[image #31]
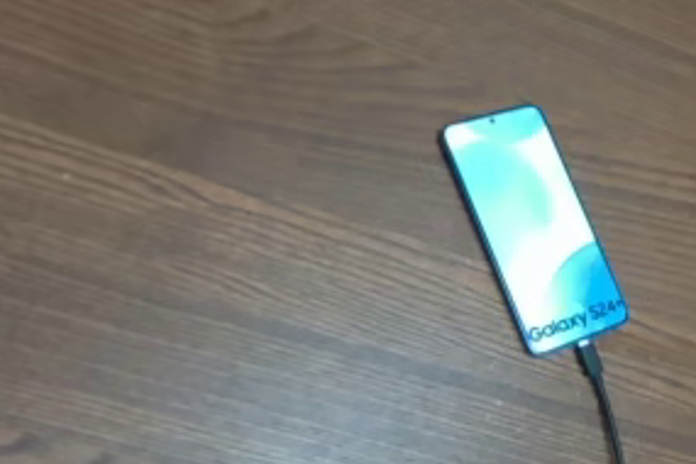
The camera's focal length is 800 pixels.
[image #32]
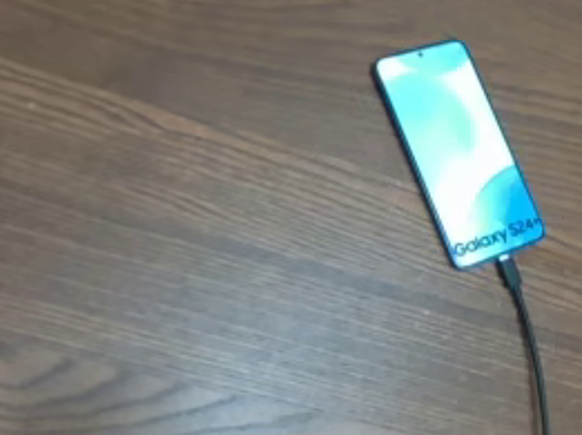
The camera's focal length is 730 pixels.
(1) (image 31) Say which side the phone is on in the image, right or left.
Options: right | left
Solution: right
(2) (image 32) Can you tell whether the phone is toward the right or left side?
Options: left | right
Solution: right
